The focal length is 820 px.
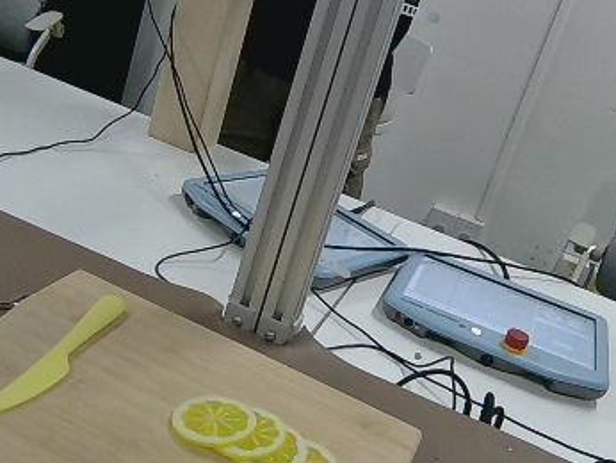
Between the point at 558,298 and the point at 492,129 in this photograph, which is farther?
the point at 492,129

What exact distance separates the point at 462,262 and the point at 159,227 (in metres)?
0.446

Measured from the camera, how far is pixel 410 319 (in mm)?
1048

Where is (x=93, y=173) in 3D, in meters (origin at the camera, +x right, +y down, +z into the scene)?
(-0.319, -0.087, 1.233)

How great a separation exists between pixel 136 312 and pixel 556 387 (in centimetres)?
56.3

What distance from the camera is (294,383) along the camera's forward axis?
66.6cm

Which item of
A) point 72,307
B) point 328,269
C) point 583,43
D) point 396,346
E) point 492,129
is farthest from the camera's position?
point 492,129

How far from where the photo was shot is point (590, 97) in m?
2.434

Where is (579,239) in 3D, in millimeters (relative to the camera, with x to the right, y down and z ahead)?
(678, 20, 2043)

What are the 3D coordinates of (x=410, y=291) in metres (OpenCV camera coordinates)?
(0.137, 0.079, 1.099)

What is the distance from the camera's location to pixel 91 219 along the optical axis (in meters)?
1.094

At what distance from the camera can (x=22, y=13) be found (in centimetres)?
258.2

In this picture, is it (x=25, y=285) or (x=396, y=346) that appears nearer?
(x=25, y=285)

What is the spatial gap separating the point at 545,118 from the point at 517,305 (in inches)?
58.38

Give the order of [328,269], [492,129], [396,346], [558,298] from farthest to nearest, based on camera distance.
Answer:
[492,129]
[558,298]
[328,269]
[396,346]

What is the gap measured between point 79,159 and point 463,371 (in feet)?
2.174

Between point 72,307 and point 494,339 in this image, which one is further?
point 494,339

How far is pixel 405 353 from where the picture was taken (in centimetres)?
100.3

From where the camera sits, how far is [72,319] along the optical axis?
0.659m

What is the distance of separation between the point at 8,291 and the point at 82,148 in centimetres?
63.9

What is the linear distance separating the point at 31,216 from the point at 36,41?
1.692 meters

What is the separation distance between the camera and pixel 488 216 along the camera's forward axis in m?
2.648

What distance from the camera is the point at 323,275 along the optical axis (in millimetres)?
1079
